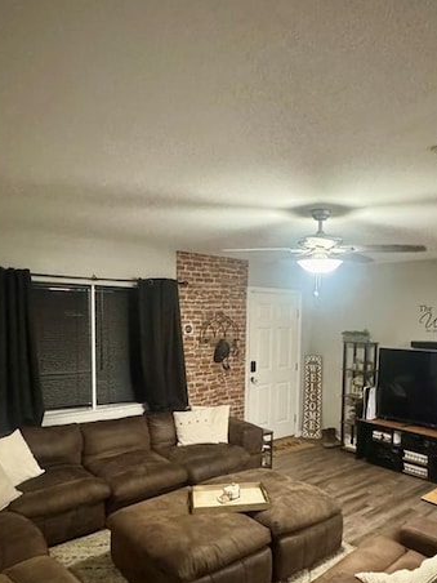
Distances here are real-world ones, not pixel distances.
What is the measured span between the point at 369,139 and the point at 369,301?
4.22m

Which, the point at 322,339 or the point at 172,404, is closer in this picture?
the point at 172,404

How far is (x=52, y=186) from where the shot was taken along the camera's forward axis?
8.73ft

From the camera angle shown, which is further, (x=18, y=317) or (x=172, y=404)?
(x=172, y=404)

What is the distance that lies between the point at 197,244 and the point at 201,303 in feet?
3.16

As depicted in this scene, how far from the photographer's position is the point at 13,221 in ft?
12.4

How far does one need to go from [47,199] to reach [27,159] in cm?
75

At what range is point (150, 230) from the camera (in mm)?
3948

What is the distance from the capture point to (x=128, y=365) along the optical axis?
488 cm

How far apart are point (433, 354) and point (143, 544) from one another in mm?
3736

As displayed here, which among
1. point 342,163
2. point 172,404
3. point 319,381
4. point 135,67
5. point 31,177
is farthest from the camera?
point 319,381

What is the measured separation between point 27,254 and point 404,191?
3327mm

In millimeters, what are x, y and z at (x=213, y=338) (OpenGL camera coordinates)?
(-48, -622, -5502)

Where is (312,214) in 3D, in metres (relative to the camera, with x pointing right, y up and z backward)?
(0.61, 0.46, -2.91)

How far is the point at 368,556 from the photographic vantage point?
2139 mm

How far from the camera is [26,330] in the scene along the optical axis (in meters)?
4.12

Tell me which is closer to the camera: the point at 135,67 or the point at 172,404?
the point at 135,67

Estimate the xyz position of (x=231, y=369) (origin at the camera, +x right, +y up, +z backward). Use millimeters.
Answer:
(180, -1039, -5649)

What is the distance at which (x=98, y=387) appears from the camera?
4.68 metres

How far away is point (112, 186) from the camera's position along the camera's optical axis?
2.61 m

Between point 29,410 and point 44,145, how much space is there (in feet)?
9.21

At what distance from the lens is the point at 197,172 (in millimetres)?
2285

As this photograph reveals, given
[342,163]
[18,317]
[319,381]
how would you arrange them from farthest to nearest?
[319,381], [18,317], [342,163]
